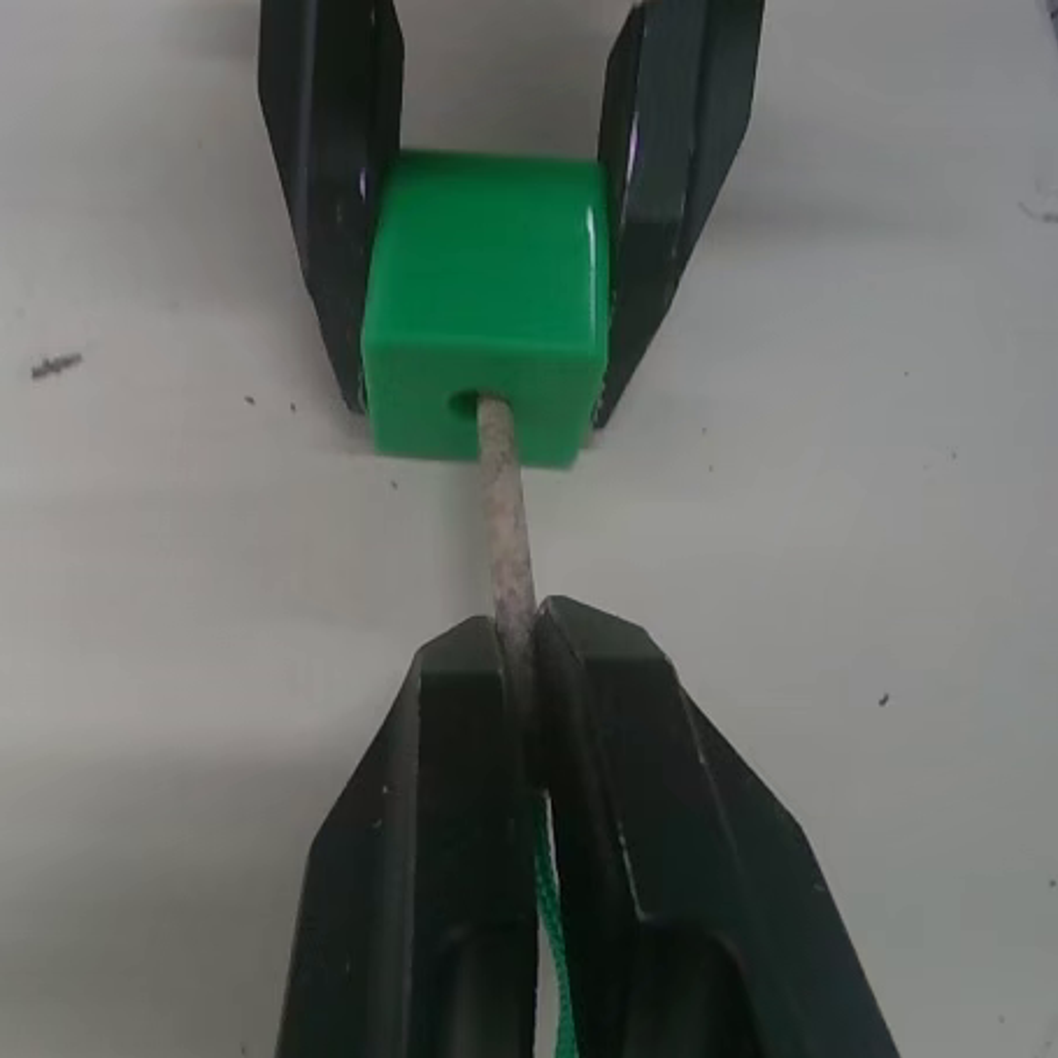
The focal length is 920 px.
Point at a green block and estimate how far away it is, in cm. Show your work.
Pixel: (489, 284)
Edges: (367, 302), (609, 316)
Span in the image = sqrt((609 - 367)^2 + (316 - 302)^2) = 242 px
Real span ≈ 2.7 cm
Distance from the camera = focal length * real span / span in the image = 920 * 2.7 / 242 = 10.3 cm
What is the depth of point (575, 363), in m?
0.102
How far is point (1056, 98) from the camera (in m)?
0.154
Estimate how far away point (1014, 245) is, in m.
0.143
